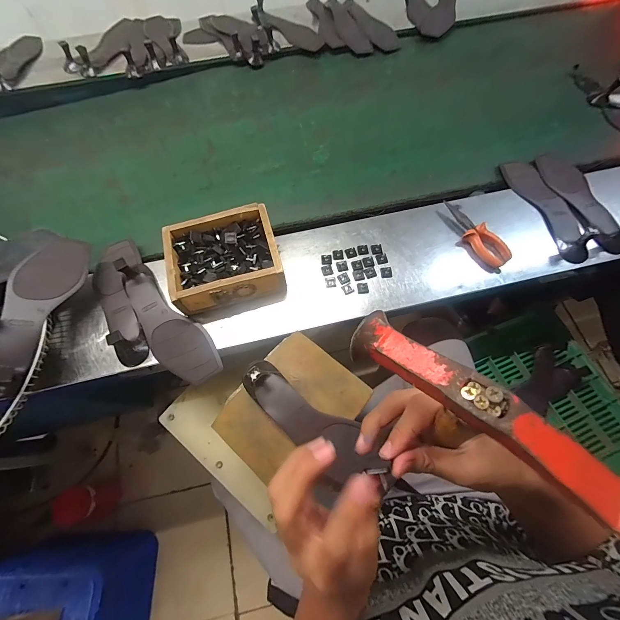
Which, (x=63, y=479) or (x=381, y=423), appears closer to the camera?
(x=381, y=423)

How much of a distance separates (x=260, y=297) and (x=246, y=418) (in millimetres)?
202

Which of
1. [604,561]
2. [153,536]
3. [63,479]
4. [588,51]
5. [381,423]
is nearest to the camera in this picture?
[381,423]

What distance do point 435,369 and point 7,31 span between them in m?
2.127

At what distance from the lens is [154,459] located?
117.4cm

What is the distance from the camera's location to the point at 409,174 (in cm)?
64.4

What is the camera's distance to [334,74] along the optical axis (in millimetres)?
780

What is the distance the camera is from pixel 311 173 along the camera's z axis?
0.648 meters

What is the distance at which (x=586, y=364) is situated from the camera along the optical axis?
676 millimetres

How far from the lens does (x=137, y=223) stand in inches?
23.69

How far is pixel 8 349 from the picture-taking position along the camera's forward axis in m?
0.417

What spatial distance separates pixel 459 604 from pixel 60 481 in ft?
5.029

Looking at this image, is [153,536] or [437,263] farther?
[153,536]

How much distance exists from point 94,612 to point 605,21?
1885 millimetres

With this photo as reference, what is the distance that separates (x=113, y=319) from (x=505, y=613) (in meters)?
0.599

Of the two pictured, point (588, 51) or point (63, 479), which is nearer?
point (588, 51)

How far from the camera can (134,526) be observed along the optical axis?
1.061 metres

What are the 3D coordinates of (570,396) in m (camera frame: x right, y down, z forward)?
(0.577, 0.190, 0.661)

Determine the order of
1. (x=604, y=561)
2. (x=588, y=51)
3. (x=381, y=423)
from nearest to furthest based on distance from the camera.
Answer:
(x=381, y=423), (x=604, y=561), (x=588, y=51)

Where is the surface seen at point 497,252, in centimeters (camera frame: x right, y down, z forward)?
(33.7, -10.3, 53.6)

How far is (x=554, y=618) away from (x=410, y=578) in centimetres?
13.2

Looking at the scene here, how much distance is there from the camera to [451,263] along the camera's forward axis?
54.7cm

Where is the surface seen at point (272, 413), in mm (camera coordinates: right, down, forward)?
(-50, 140, 404)
